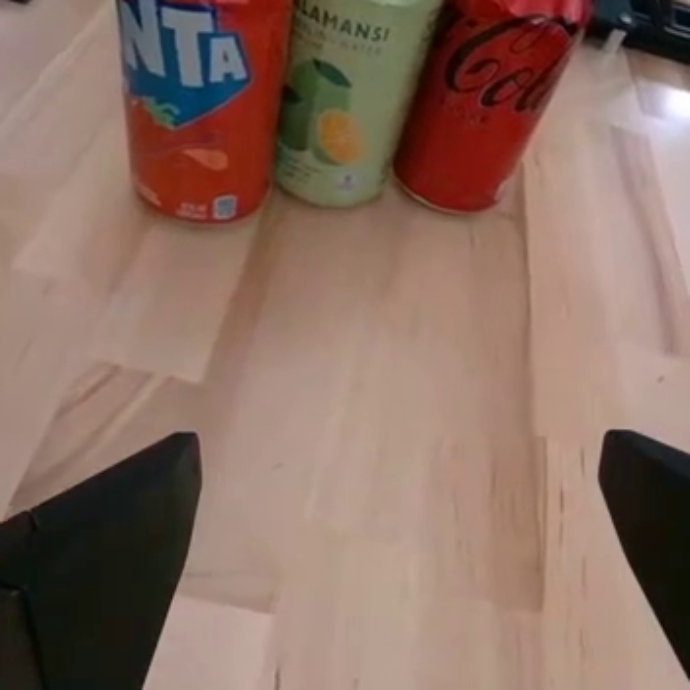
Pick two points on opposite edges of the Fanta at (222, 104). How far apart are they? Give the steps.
True size ≈ 6.2 cm
Endpoints: (126, 104), (279, 104)
Size in pixels = 279 - 126 = 153 px
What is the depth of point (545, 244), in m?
0.347
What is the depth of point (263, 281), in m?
0.289
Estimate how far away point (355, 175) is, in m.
0.309
